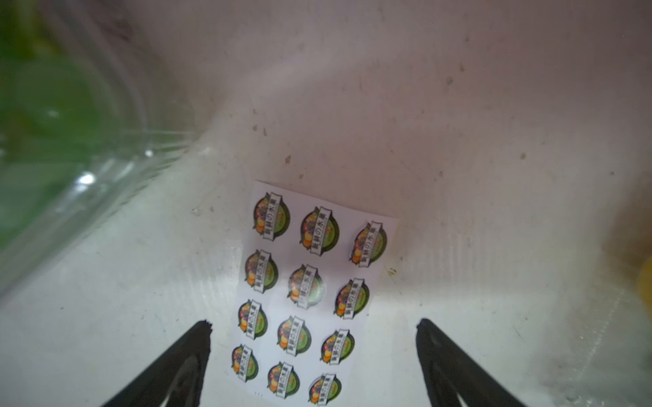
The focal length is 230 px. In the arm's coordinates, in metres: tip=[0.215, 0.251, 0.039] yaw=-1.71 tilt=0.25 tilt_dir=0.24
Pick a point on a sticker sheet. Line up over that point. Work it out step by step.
Sticker sheet: pixel (310, 278)
Spot straight below the gripper: (322, 287)
Offset right in the picture ≈ -0.007 m
Offset up in the picture ≈ 0.004 m
Picture right, in the arm's axes = (cos(yaw), sin(yaw)) = (cos(-1.71), sin(-1.71)) = (-0.139, -0.990)
Picture up, in the arm's axes = (-sin(yaw), cos(yaw)) = (0.990, -0.139)
Move = offset right · picture right + offset up · picture up = -0.007 · (-0.139, -0.990) + 0.004 · (0.990, -0.139) = (0.005, 0.006) m
New position = tip + move = (0.215, 0.251) + (0.005, 0.006) = (0.220, 0.257) m
Distance to move = √(0.005² + 0.006²) = 0.008 m
Lined up before moving (within 0.02 m)? 0.008 < 0.02, so yes
